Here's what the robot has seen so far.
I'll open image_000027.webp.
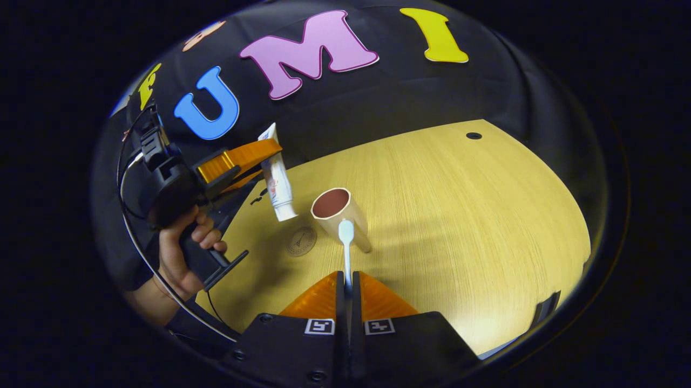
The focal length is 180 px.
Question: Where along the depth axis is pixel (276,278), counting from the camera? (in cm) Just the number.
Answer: 32.7

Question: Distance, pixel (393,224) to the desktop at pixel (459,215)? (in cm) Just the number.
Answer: 12.7

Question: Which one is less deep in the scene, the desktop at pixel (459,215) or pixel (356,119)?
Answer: desktop at pixel (459,215)

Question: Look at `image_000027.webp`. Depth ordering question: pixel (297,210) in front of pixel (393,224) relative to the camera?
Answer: No.

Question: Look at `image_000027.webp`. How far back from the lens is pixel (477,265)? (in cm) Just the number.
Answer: 18.7

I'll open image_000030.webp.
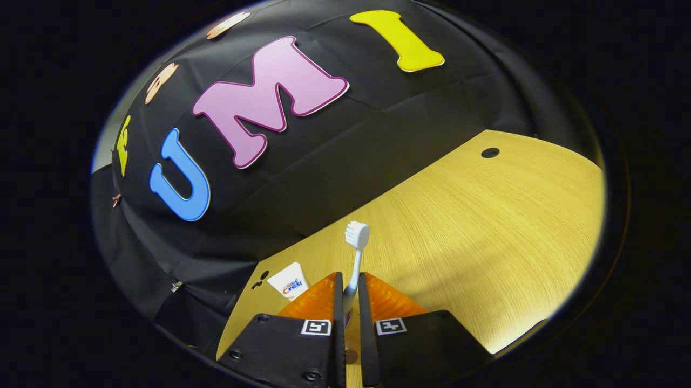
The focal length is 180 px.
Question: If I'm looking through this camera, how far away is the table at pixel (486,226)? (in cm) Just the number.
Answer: 19.7

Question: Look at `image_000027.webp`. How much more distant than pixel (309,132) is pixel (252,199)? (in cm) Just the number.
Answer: 13.7

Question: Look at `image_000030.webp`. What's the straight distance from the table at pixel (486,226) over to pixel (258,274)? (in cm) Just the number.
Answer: 72.9

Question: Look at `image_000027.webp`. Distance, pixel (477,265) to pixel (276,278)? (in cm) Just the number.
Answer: 38.7

